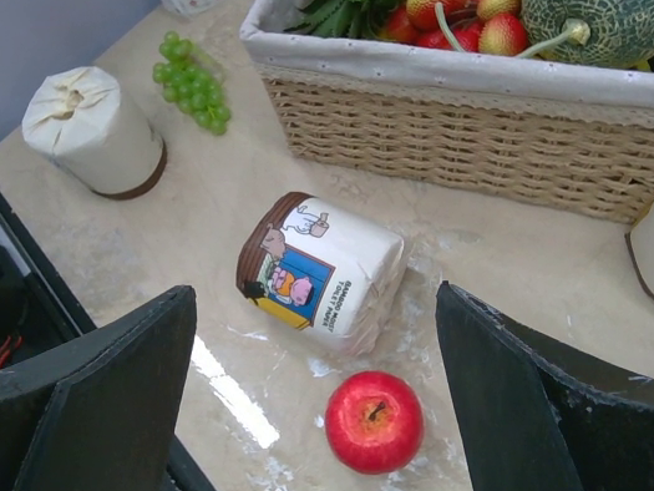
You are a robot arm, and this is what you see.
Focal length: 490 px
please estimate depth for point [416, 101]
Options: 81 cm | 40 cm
40 cm

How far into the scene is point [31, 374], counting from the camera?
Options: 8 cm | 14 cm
8 cm

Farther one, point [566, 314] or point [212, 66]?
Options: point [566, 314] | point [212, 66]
point [212, 66]

